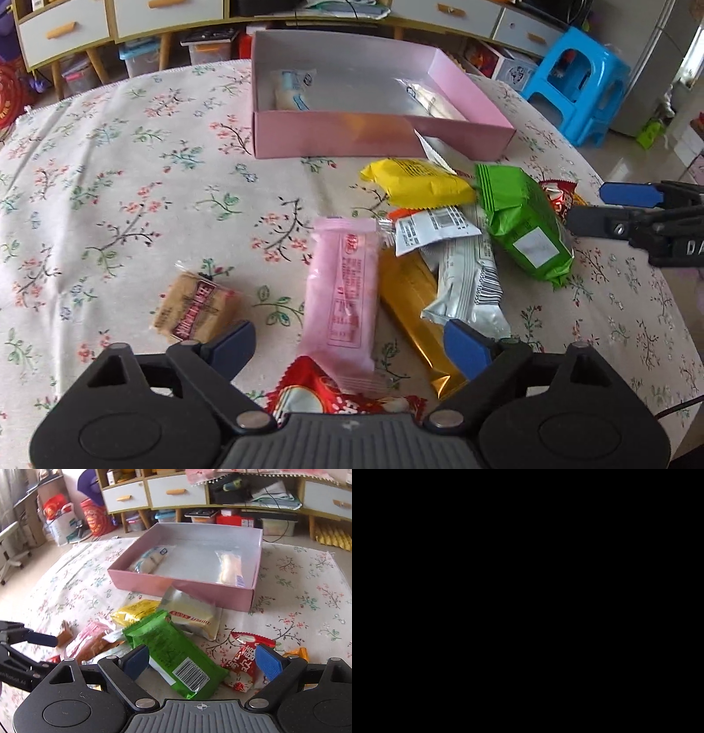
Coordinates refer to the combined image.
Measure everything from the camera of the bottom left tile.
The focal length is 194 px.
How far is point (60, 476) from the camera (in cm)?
126.1
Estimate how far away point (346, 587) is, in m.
0.283
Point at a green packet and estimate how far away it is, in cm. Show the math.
Location: (174, 654)
Endpoints: (158, 671), (190, 639)
Size in pixels = √((190 - 158)² + (671 - 639)²) = 45 px
Real size ≈ 4.5 cm
Depth = focal length · real size / size in pixels = 194 · 4.5 / 45 = 19.4 cm
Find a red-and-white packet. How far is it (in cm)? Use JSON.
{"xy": [241, 662], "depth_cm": 19.1}
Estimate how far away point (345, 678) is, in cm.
6.5
